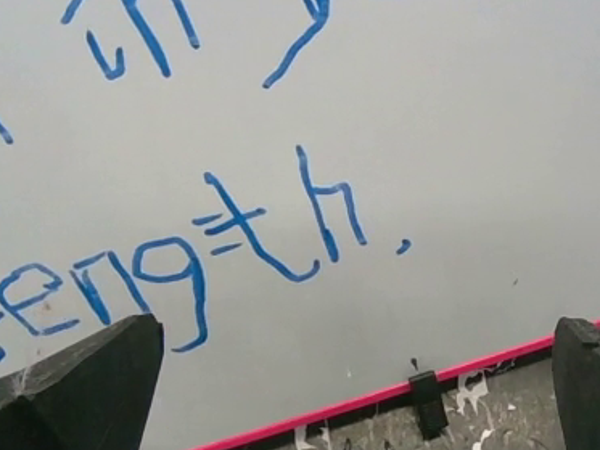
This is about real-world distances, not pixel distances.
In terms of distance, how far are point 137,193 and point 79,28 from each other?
0.06 meters

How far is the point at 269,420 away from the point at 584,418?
0.23m

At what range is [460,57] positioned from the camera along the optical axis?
0.26 m

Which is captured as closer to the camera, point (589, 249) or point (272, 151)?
point (272, 151)

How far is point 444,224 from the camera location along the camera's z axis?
0.29m

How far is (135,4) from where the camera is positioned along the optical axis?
23.9 centimetres

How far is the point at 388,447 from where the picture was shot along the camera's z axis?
348 millimetres

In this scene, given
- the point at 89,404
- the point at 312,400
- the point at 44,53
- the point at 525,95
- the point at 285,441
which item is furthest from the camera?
the point at 285,441

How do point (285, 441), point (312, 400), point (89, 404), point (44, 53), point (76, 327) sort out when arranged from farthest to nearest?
point (285, 441)
point (312, 400)
point (76, 327)
point (44, 53)
point (89, 404)

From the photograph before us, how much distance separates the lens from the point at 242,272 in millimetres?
295

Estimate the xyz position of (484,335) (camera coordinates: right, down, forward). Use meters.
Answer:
(0.090, 0.053, 0.326)

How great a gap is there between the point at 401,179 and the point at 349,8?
71 mm

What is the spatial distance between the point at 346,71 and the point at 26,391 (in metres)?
0.18

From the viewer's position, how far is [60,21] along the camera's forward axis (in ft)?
0.79

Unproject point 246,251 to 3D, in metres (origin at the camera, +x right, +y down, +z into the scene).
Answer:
(-0.020, 0.011, 0.290)

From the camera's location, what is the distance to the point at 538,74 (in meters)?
0.27

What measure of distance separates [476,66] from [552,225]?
8.6cm

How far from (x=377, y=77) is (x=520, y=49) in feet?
0.18

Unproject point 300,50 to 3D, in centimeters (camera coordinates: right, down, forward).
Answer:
(0.1, -6.2, 25.1)

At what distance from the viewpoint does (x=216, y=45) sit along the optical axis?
24.8 centimetres

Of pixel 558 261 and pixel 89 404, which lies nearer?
pixel 89 404

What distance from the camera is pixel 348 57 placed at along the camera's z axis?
0.834 ft
